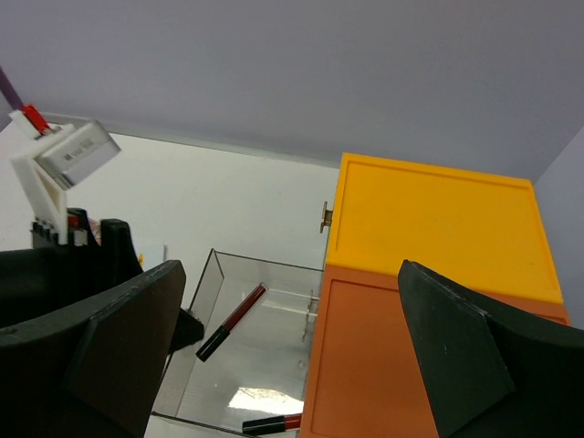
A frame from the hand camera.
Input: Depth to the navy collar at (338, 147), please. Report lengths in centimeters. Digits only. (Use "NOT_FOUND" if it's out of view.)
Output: NOT_FOUND
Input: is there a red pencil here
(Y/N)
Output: Y
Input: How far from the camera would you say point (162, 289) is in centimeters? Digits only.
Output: 12.6
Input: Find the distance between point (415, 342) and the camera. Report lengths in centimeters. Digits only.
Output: 12.8
